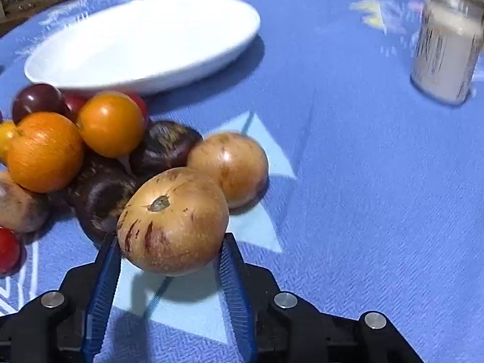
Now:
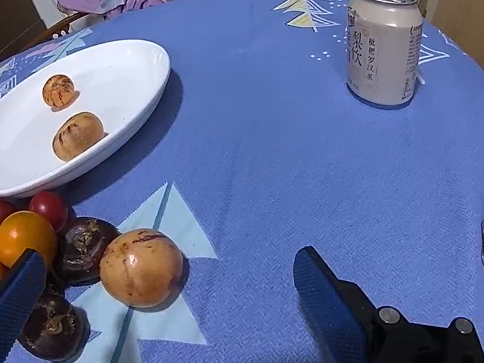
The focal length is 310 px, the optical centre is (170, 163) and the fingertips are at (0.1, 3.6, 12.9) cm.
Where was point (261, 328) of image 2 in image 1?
[334, 246]
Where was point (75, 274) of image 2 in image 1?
[154, 167]
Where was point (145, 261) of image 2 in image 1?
[243, 153]
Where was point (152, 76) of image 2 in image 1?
[243, 25]
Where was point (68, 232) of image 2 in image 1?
[151, 129]
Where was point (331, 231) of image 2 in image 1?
[396, 179]
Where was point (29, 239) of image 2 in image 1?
[121, 119]
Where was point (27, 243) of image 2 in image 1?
[117, 122]
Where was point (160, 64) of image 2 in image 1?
[251, 17]
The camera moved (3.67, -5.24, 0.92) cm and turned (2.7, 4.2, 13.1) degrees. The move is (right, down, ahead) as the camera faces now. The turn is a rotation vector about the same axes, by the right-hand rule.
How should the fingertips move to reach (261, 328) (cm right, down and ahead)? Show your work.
In image 1: (334, 246)
Lens distortion: too large to triangulate
Depth ≈ 13.3 cm
Right of the camera ≈ 4.5 cm
Down from the camera ≈ 8.2 cm
From the fingertips = (right, down, depth) − fingertips = (4.5, 8.2, 13.3) − (0.1, 3.6, 12.9) = (4.4, 4.6, 0.4) cm
Would closing now pinch that exact spot? no
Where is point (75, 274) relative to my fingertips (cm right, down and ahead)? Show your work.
In image 1: (154, 167)
Lens distortion: too large to triangulate
Depth ≈ 17.3 cm
Right of the camera ≈ -5.8 cm
Down from the camera ≈ 6.7 cm
From the fingertips = (right, down, depth) − fingertips = (-5.8, 6.7, 17.3) − (0.1, 3.6, 12.9) = (-5.9, 3.1, 4.4) cm
Would closing now pinch that exact spot? no
